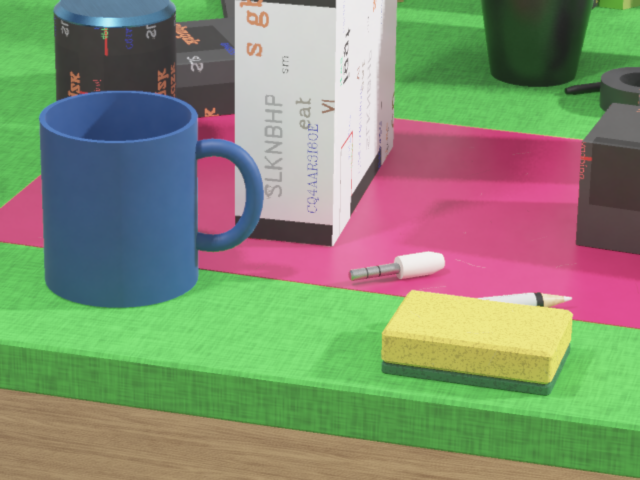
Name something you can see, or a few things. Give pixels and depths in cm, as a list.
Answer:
- plug (402, 267): 131.5 cm
- mug (130, 197): 125.7 cm

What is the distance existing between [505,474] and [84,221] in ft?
4.809

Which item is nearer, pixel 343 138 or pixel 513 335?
pixel 513 335

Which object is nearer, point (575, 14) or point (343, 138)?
point (343, 138)

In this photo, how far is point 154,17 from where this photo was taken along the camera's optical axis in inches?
55.50

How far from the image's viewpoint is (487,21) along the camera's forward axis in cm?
163.9

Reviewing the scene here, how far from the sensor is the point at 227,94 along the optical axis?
1.568m

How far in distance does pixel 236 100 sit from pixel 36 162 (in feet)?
0.652

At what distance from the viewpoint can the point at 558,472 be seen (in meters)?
2.671

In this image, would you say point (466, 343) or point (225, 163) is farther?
point (225, 163)

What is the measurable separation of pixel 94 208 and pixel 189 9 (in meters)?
0.565

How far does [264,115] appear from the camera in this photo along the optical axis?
4.402 feet

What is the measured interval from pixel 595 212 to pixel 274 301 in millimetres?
201

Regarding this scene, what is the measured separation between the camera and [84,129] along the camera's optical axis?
1.322 m

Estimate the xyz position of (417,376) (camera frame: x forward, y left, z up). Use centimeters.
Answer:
(120.4, -5.0, -7.0)

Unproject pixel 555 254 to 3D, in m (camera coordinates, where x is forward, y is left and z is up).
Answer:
(1.358, -0.136, -0.008)

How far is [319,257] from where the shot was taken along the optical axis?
1349 millimetres

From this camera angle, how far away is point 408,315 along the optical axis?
121.9 cm
